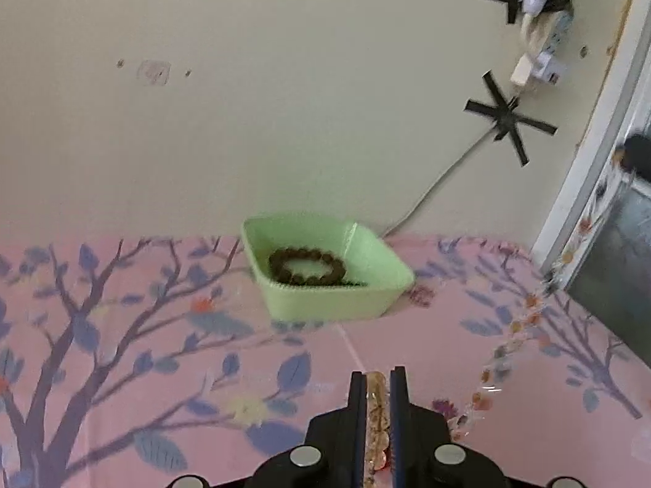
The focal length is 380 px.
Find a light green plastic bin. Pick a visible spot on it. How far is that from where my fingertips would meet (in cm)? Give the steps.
Where the fingertips would meet: pixel (375, 387), depth ≈ 13.1 cm
Light green plastic bin: pixel (373, 265), depth ≈ 47.9 cm
Ahead = object depth − fingertip depth = 47.9 − 13.1 = 34.8 cm
Right of the fingertips ≈ -0.3 cm
Down from the fingertips ≈ -6.4 cm
Distance = √(ahead² + right² + down²) = √(34.8² + (-0.3)² + (-6.4)²) = 35.4 cm
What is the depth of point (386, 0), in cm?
35.7
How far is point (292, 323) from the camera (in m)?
0.378
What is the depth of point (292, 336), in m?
0.363
